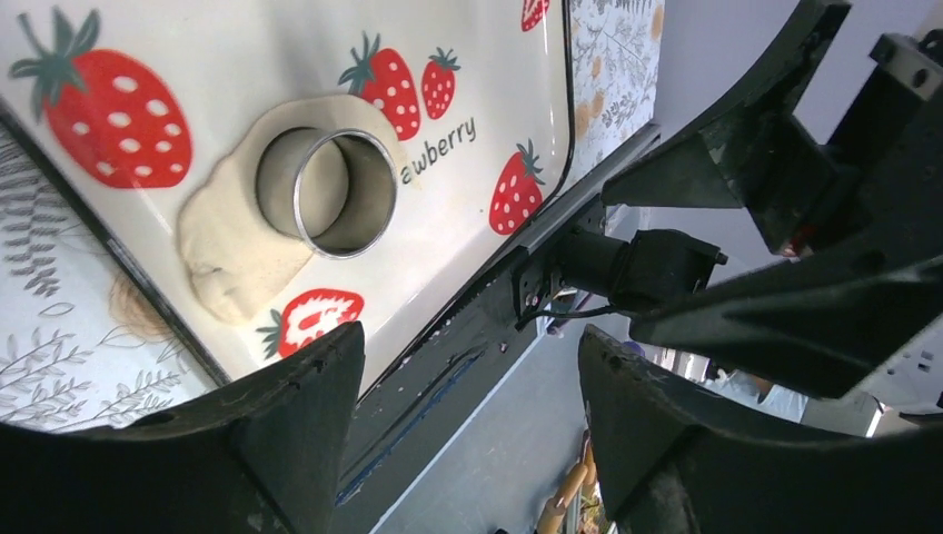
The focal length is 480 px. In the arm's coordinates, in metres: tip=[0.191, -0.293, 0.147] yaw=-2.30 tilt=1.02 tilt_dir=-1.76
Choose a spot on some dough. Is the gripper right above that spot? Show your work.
Dough: at (244, 260)
Going straight down, the gripper lands at: (238, 245)
Gap right in the picture ≈ 0.002 m
Gap up in the picture ≈ -0.008 m
Picture right, in the arm's axes = (cos(yaw), sin(yaw)) = (cos(-2.30), sin(-2.30)) = (-0.666, -0.746)
Picture up, in the arm's axes = (-sin(yaw), cos(yaw)) = (0.746, -0.666)
Move = gap right × picture right + gap up × picture up = 0.002 × (-0.666, -0.746) + (-0.008) × (0.746, -0.666) = (-0.007, 0.004) m
Target = tip + move = (0.191, -0.293) + (-0.007, 0.004) = (0.184, -0.289) m
Length of the move = √((-0.007)² + 0.004²) = 0.008 m
Lined up (within 0.02 m)? 0.008 < 0.02, so yes
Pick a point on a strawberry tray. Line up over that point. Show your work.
Strawberry tray: at (142, 83)
Going straight down, the gripper lands at: (238, 245)
Gap right in the picture ≈ -0.022 m
Gap up in the picture ≈ 0.070 m
Picture right, in the arm's axes = (cos(yaw), sin(yaw)) = (cos(-2.30), sin(-2.30)) = (-0.666, -0.746)
Picture up, in the arm's axes = (-sin(yaw), cos(yaw)) = (0.746, -0.666)
Move = gap right × picture right + gap up × picture up = -0.022 × (-0.666, -0.746) + 0.070 × (0.746, -0.666) = (0.067, -0.030) m
Target = tip + move = (0.191, -0.293) + (0.067, -0.030) = (0.258, -0.323) m
Length of the move = √(0.067² + (-0.030)²) = 0.073 m
Lined up already (within 0.02 m)? 0.073 ≥ 0.02, so no
